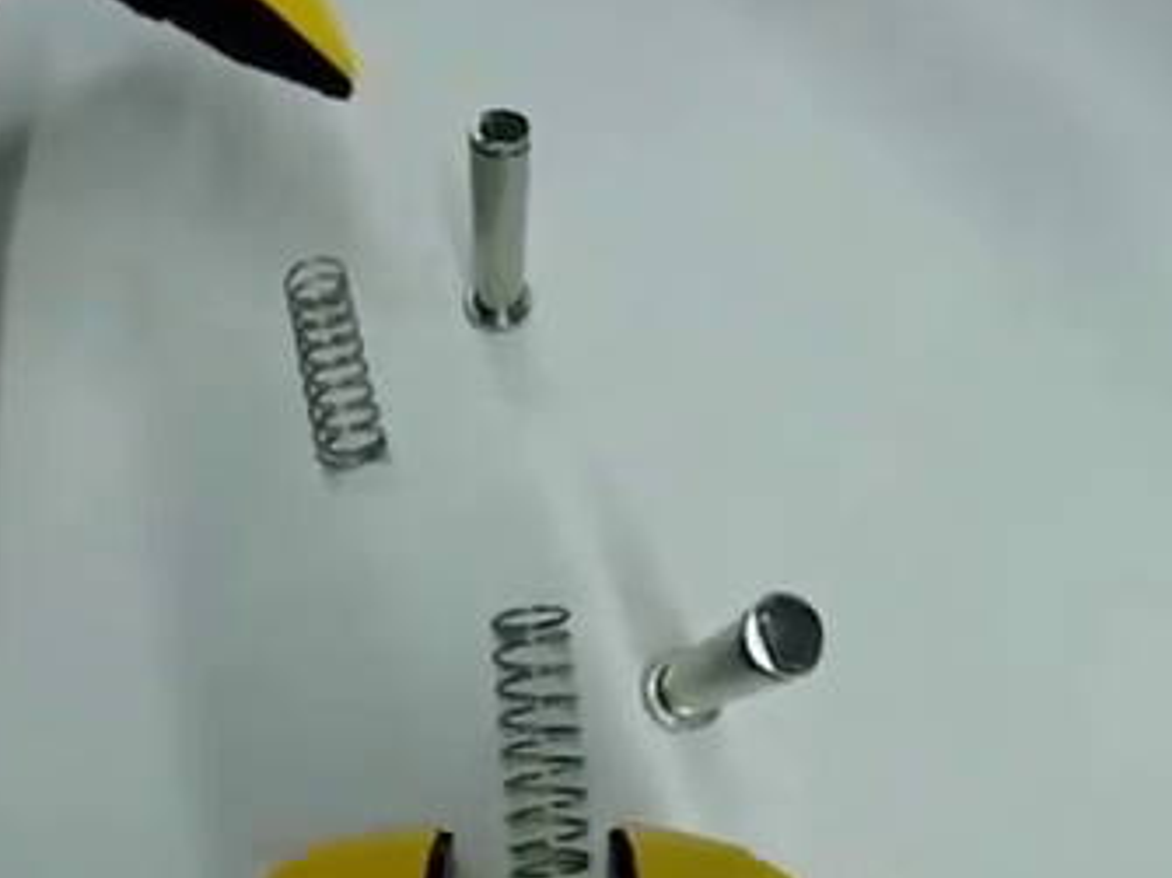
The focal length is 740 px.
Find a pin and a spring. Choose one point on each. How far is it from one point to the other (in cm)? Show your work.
Pin: pixel (729, 662), depth: about 9.7 cm
Spring: pixel (537, 729), depth: about 14.0 cm
Difference in the image plane: about 3.3 cm
Depth difference = 14.0 - 9.7 = 4.3 cm
Distance = sqrt(difference in the image plane^2 + depth difference^2) = sqrt(3.3^2 + 4.3^2) = 5.4 cm
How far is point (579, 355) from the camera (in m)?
0.172
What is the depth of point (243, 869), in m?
0.128
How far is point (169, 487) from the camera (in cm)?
15.9
